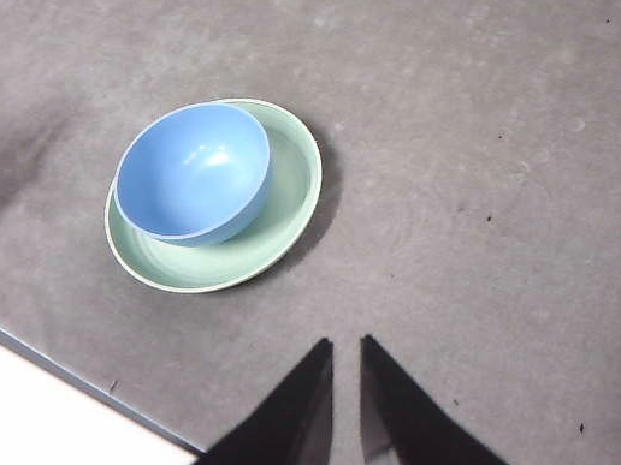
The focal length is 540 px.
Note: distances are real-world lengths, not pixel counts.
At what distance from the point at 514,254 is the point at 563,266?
36 millimetres

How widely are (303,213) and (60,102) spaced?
1.105 feet

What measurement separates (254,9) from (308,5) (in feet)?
0.211

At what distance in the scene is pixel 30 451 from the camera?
0.438 m

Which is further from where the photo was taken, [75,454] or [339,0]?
[339,0]

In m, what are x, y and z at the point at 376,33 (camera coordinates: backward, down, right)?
(-0.561, -0.209, 0.068)

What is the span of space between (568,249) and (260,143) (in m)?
0.265

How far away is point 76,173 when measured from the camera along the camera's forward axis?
566mm

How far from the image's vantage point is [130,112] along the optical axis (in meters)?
0.590

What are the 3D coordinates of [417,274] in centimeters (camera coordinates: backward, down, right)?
(-42.5, 3.3, 8.4)

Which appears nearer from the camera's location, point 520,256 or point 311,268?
point 520,256

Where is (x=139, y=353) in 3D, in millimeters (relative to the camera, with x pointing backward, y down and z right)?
(-454, 99, -139)

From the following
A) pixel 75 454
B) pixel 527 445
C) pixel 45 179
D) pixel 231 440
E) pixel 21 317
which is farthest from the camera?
pixel 45 179

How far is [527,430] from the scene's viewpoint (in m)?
0.358

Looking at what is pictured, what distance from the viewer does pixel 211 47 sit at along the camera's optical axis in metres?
0.609

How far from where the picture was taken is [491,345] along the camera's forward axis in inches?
15.26

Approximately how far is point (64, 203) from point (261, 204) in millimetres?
221

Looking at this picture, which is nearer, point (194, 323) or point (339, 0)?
point (194, 323)

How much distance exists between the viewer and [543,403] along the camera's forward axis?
1.189ft

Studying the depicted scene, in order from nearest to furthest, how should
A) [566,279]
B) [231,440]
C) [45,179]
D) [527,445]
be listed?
[231,440] → [527,445] → [566,279] → [45,179]

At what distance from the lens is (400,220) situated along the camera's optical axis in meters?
0.451

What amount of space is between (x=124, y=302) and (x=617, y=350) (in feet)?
1.280

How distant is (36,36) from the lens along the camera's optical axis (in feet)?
2.265
